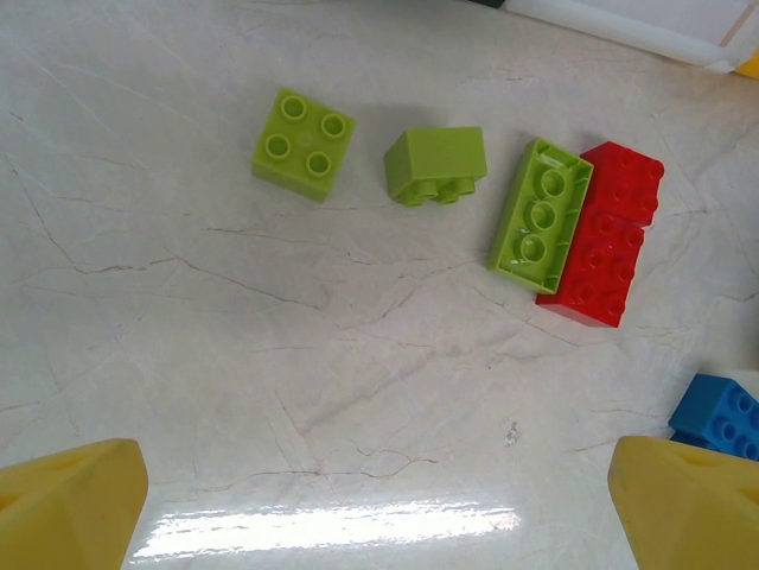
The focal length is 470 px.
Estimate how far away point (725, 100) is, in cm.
25.2
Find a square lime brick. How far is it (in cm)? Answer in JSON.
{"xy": [431, 163], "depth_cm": 17.5}
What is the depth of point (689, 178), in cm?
24.3
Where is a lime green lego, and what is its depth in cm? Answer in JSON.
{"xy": [547, 196], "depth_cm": 20.8}
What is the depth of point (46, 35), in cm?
17.4
